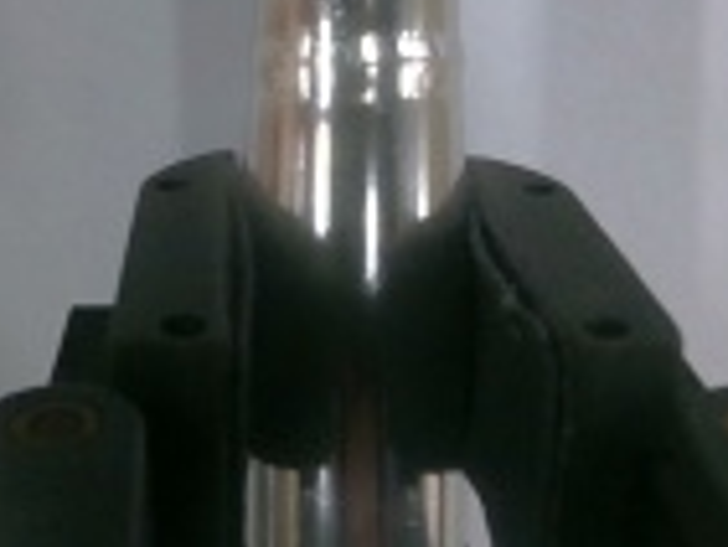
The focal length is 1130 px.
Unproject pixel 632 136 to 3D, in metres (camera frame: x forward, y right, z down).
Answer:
(0.152, 0.035, -0.018)

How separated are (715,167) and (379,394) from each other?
88mm

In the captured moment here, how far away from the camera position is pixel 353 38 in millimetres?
75

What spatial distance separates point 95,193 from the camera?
0.497 ft

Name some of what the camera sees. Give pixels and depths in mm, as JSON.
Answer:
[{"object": "silver collar", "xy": [353, 110], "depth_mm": 76}]

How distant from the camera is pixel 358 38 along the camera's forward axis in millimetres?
75

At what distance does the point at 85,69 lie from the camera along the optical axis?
148mm

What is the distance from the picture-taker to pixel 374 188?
0.253 feet

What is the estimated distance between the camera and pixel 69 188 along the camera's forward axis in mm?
151

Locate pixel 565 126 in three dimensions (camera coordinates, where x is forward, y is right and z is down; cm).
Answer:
(15.2, 2.6, -2.0)

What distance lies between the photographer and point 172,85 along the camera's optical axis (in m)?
0.148

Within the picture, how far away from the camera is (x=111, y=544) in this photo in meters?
0.057
